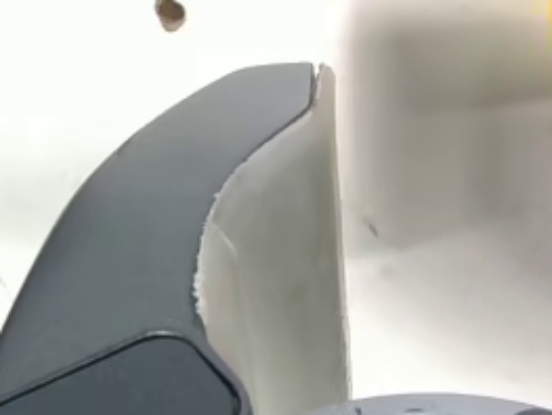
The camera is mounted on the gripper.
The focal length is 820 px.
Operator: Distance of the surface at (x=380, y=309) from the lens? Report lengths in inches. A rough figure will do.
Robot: ~10 in
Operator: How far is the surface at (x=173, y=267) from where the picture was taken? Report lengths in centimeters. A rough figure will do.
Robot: ~8 cm
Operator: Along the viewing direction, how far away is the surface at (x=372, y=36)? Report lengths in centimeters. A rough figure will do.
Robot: ~21 cm
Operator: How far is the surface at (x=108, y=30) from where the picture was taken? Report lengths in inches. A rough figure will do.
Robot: ~9 in
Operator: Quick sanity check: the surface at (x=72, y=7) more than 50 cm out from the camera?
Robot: no
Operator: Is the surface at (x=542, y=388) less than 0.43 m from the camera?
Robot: yes
